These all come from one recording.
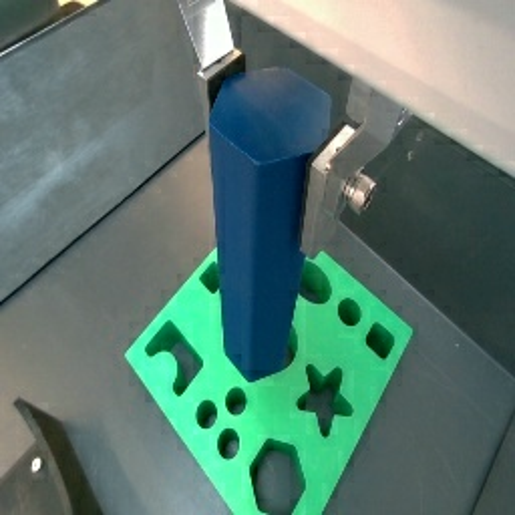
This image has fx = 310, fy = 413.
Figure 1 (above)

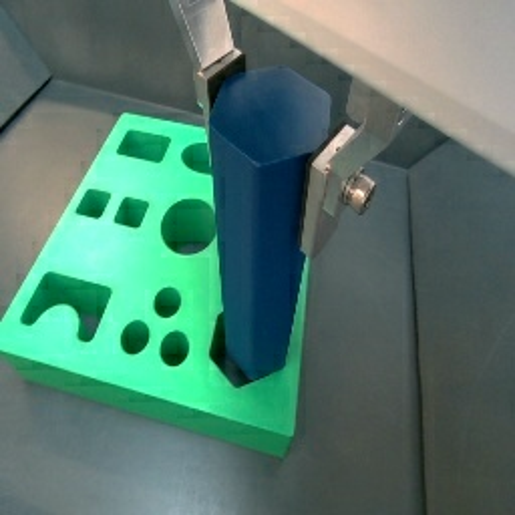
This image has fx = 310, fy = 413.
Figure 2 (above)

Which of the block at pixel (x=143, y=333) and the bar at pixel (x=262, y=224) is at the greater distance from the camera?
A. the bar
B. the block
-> B
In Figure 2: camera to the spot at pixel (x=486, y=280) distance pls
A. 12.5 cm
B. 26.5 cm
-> B
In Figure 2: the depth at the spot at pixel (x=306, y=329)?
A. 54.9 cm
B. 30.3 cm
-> B
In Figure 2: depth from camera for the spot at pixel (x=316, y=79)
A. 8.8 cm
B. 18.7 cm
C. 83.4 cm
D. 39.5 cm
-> D
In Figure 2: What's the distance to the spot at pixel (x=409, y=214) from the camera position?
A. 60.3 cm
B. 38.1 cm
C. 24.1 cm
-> B
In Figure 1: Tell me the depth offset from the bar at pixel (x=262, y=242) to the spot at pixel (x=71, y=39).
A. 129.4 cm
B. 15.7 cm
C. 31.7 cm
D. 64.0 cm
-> C
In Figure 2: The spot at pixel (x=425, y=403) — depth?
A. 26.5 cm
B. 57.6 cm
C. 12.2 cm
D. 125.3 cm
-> A
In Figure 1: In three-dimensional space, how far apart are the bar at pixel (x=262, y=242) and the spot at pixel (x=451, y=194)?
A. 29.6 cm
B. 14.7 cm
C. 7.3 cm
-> A
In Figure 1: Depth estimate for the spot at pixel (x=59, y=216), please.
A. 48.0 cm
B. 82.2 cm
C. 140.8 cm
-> A
